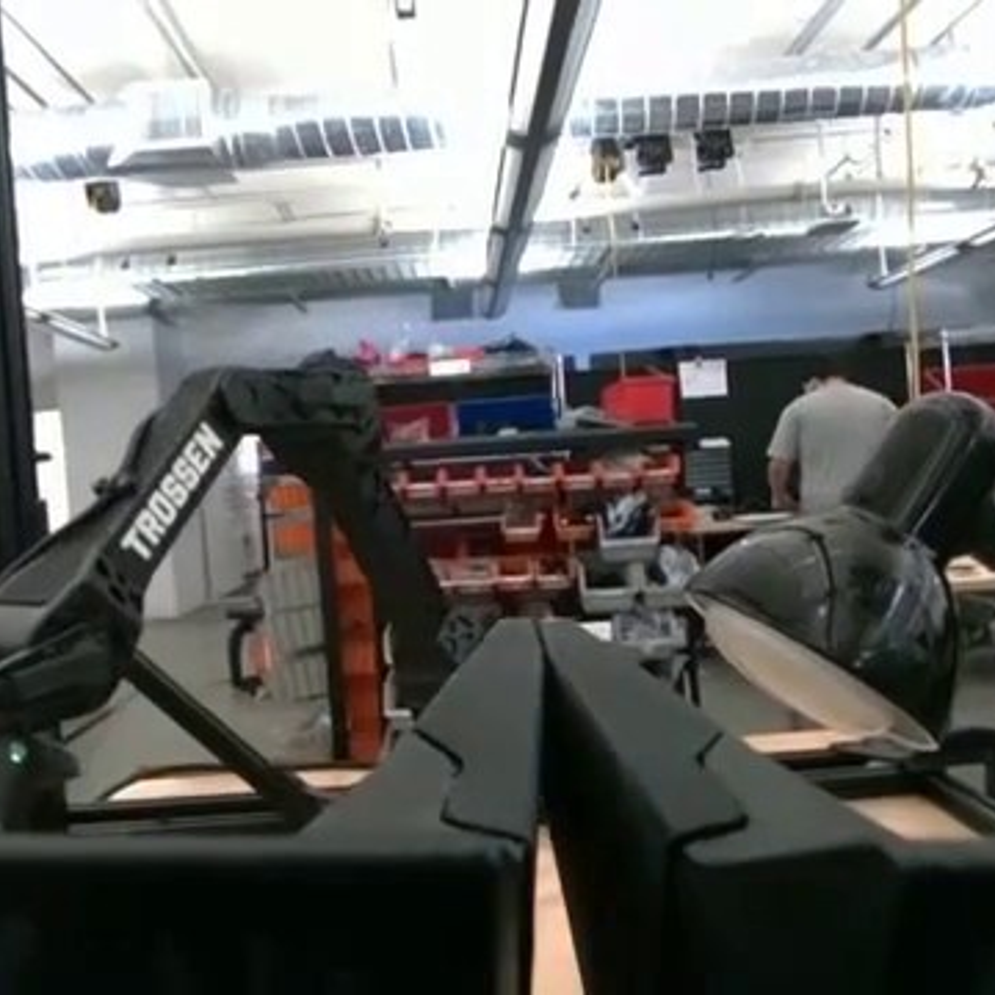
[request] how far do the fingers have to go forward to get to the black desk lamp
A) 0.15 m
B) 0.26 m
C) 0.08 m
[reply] B
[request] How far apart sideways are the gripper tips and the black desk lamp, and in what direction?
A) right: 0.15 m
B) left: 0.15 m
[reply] A
